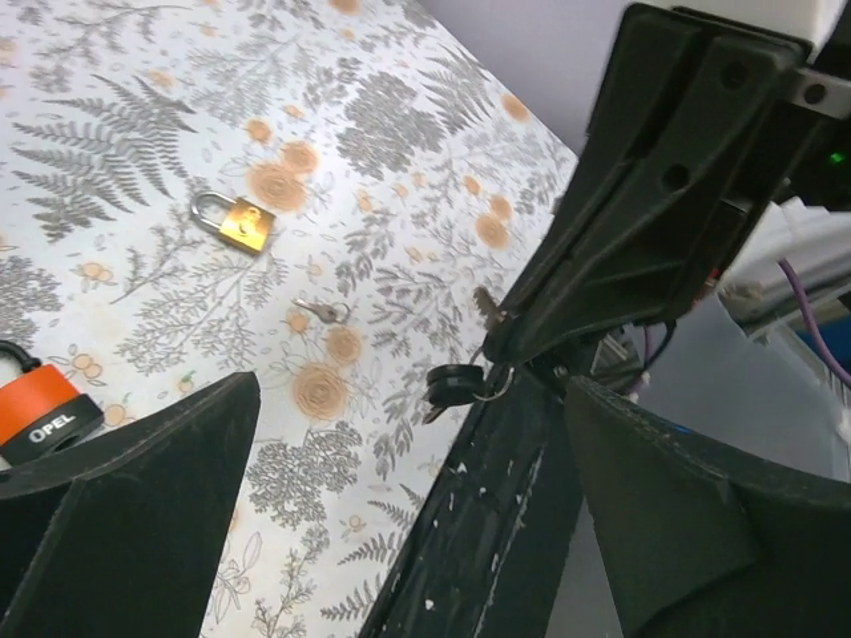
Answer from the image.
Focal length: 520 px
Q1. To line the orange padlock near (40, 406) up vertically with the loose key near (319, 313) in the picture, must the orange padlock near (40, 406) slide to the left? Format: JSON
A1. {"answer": "no"}

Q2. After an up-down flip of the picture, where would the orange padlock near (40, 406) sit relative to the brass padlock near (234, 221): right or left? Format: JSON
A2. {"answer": "left"}

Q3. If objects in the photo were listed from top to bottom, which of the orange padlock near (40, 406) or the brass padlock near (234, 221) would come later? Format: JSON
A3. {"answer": "the orange padlock"}

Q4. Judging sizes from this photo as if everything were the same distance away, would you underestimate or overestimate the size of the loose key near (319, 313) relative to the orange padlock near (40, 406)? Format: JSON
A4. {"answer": "underestimate"}

